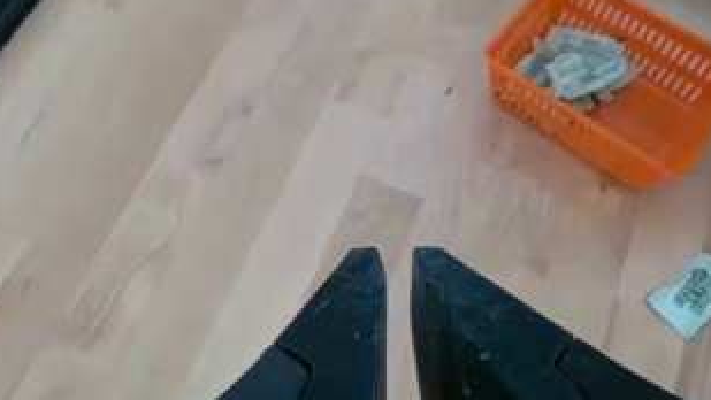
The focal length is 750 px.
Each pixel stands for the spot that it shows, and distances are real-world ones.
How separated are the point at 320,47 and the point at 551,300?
0.842 ft

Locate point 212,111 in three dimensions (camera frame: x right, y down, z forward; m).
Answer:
(-0.108, -0.067, 0.555)

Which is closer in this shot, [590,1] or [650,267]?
[650,267]

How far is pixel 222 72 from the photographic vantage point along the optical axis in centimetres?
56.9

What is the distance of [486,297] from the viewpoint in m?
0.09

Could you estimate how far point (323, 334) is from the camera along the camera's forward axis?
7.8 centimetres

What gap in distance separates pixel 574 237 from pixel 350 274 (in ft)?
1.48

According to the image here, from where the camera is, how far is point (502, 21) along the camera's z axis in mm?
603

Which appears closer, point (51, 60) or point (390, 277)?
point (390, 277)

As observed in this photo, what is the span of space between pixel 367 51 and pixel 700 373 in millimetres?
323

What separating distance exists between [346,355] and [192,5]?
56.6 cm

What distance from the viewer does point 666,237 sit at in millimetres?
527

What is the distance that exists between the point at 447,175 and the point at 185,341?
21.4cm

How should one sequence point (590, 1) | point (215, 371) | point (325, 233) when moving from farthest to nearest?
point (590, 1) > point (325, 233) > point (215, 371)

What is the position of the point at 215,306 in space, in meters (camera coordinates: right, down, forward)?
(-0.093, 0.069, 0.492)

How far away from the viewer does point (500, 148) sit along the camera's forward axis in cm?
55.2

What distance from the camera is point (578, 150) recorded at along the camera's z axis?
1.778 feet

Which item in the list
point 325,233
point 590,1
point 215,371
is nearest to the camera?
point 215,371

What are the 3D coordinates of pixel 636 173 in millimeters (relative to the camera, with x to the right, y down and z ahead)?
(191, -19, 516)

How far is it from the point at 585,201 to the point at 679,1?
215 mm

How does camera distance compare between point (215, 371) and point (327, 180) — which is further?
point (327, 180)

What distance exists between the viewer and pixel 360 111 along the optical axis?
56.1 cm

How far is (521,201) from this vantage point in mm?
535
